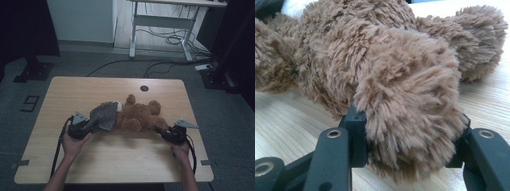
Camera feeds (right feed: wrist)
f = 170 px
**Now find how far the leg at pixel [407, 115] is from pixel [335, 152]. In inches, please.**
Roughly 1.2 in in a straight line.

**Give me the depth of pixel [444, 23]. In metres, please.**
Close to 0.153 m.

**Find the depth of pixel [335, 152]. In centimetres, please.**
Somewhere near 6.0 cm.

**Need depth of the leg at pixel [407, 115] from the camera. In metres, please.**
0.070 m.

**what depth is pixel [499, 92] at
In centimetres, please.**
16.8 cm from the camera.

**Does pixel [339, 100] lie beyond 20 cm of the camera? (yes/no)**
no

